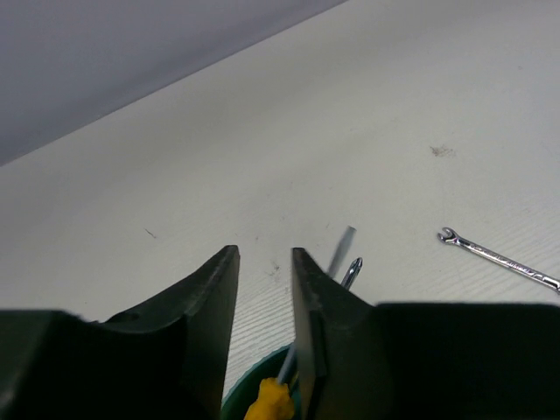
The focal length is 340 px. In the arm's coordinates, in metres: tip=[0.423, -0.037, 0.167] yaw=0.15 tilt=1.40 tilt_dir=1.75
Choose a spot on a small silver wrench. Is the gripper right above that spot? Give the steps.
Small silver wrench: pixel (451, 238)
Spot straight below the gripper: (298, 325)
Error right in the picture ≈ 0.133 m
Error up in the picture ≈ 0.066 m
Picture right, in the arm's axes = (cos(yaw), sin(yaw)) = (cos(0.15), sin(0.15)) = (0.989, 0.149)
Picture up, in the arm's axes = (-sin(yaw), cos(yaw)) = (-0.149, 0.989)
Move = error right × picture right + error up × picture up = 0.133 × (0.989, 0.149) + 0.066 × (-0.149, 0.989) = (0.122, 0.085) m
Goal = tip + move = (0.423, -0.037) + (0.122, 0.085) = (0.545, 0.048) m
Distance to move = √(0.122² + 0.085²) = 0.149 m
Lined up (within 0.02 m)? 0.149 ≥ 0.02, so no
